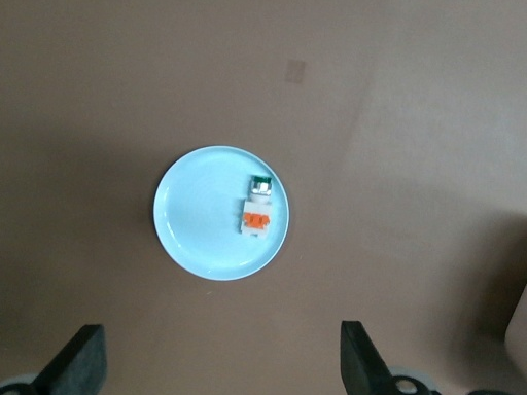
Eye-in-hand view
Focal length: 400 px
For the jaws to point directly at the blue plate seen at [202, 192], the camera frame direction is up.
Compared with the fingertips, the blue plate seen at [202, 192] sits off to the side by 5.7 centimetres left.
The forward offset of the blue plate seen at [202, 192] from the gripper's fingertips along the gripper's pointing direction is 39.1 centimetres.
